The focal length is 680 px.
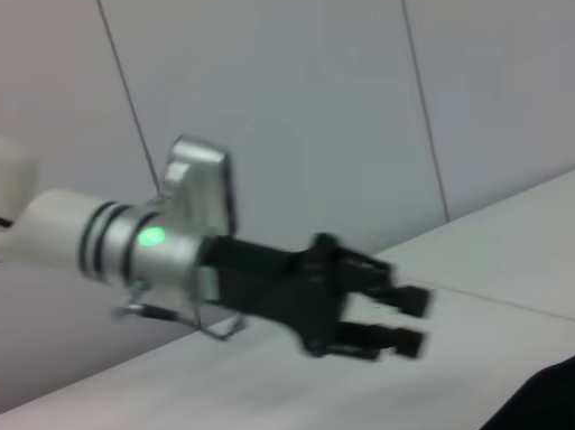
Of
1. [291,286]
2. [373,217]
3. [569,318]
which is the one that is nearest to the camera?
[291,286]

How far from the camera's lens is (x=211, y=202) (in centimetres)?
49.2

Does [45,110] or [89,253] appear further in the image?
[45,110]

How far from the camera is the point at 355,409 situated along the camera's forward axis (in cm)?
54.8

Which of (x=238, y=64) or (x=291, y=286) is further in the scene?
(x=238, y=64)

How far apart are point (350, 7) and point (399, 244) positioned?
33.5 centimetres

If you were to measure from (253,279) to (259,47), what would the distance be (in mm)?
517

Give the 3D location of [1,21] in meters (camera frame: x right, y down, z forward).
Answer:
(-0.319, -0.216, 0.773)

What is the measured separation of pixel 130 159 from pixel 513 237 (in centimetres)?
49.0

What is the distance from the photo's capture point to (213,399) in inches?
25.28

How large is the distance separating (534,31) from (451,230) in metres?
0.341

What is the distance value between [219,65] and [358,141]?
0.223m

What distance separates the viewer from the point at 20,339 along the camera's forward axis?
2.719 ft

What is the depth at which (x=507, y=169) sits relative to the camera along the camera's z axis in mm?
1058

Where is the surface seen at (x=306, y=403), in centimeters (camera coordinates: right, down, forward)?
(1.6, 16.1, 58.0)

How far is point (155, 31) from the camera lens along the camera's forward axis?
2.734ft

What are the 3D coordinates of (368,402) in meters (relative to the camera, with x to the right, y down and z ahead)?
(0.066, 0.153, 0.553)

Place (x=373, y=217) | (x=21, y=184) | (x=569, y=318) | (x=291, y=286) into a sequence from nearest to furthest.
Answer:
(x=291, y=286)
(x=21, y=184)
(x=569, y=318)
(x=373, y=217)

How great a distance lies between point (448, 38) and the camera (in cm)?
98.3

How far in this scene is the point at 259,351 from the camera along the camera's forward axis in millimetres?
726

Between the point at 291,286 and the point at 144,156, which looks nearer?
the point at 291,286

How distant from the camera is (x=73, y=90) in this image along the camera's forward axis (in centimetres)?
81.0

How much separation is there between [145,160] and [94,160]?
0.197 ft
